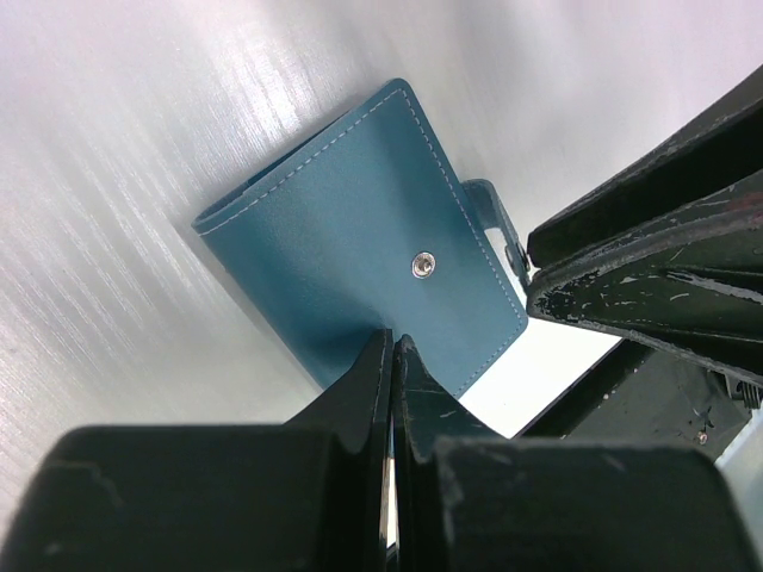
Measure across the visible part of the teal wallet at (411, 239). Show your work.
True span ≈ 8.4 cm
Edge pixels: (283, 341), (485, 181)
Span in the image = √((485 − 283)² + (341 − 181)²) = 258 px
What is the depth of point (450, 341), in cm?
16.3
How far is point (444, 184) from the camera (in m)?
0.148
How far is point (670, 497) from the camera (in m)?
0.031
